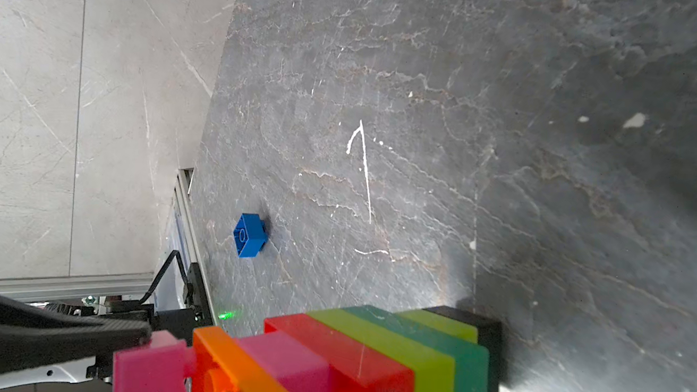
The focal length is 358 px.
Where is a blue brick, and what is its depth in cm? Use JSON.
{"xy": [249, 235], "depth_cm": 36.0}
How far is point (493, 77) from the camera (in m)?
0.174
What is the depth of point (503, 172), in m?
0.168
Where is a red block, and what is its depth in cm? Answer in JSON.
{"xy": [376, 371], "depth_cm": 11.8}
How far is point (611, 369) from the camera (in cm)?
13.1
